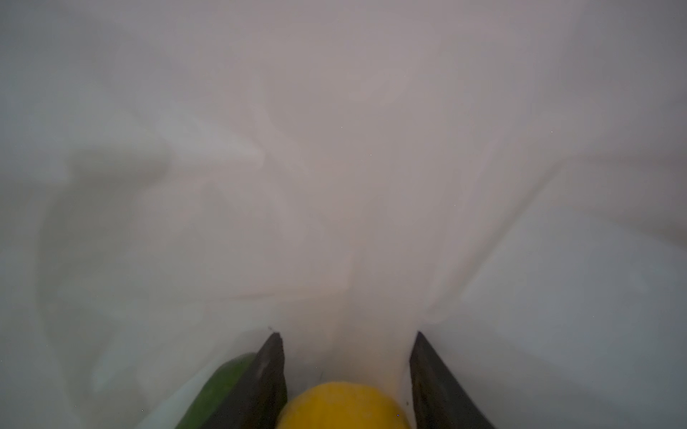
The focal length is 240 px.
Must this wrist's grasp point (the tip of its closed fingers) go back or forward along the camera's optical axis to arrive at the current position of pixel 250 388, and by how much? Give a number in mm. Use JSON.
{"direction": "back", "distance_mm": 28}

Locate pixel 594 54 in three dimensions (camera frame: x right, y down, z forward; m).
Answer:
(0.161, -0.094, 0.153)

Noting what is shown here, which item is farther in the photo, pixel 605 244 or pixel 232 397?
pixel 605 244

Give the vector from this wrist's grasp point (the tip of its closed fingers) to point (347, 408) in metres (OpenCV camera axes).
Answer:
(0.001, 0.006, -0.021)

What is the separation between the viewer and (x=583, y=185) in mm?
123

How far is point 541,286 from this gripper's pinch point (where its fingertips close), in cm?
9.3

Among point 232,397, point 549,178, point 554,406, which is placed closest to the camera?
point 232,397

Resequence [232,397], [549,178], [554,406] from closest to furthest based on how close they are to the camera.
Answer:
[232,397] < [554,406] < [549,178]

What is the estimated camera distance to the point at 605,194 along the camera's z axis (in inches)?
4.66

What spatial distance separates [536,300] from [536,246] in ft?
0.08

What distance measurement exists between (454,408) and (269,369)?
0.06m

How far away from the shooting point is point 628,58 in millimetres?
146

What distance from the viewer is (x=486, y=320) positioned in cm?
11.1

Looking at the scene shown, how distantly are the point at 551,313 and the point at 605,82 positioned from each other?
13.8 centimetres

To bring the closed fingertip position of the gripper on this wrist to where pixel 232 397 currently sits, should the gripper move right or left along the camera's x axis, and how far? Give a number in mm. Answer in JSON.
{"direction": "left", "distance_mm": 31}

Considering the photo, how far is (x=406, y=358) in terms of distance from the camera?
0.12 metres

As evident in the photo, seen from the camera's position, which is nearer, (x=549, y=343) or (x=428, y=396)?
(x=428, y=396)

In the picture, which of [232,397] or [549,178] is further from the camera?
[549,178]

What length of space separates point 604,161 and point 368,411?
161mm

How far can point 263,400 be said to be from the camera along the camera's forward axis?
0.243ft

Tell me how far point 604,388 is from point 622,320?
26 millimetres

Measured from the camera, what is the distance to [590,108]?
140mm

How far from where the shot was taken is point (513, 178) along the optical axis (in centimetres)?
13.6

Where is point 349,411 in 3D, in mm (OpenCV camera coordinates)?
(2, 57, 73)

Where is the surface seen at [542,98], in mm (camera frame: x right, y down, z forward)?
(126, -66, 151)

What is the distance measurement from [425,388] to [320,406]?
34mm

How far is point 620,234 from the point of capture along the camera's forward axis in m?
0.11
